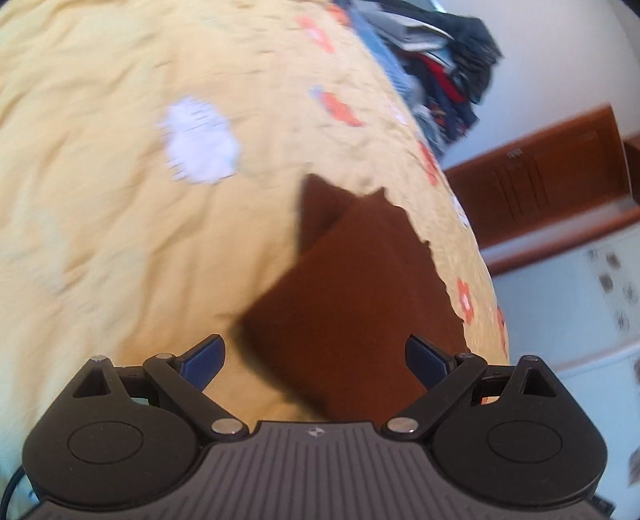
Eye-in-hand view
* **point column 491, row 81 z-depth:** 65.7 inches
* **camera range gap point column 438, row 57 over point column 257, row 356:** 50.4 inches
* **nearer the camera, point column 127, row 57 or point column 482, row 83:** point column 127, row 57
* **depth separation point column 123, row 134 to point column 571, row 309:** 34.7 inches
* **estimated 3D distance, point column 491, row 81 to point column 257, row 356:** 99.1 inches
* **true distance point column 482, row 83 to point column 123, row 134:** 87.3 inches
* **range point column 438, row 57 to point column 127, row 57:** 78.7 inches
